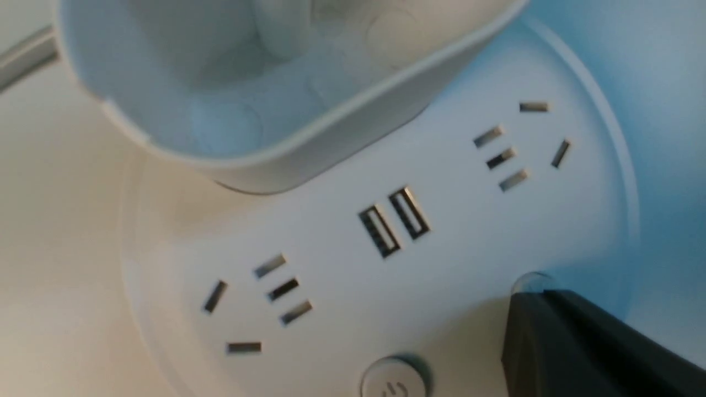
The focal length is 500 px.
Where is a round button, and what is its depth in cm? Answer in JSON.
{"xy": [527, 282], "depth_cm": 12.4}
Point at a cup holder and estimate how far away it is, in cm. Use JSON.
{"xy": [342, 116], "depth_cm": 7.7}
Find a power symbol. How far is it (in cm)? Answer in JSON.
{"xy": [395, 380], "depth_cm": 12.0}
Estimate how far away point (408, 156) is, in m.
0.12
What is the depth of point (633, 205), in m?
0.13
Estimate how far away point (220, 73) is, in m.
0.12
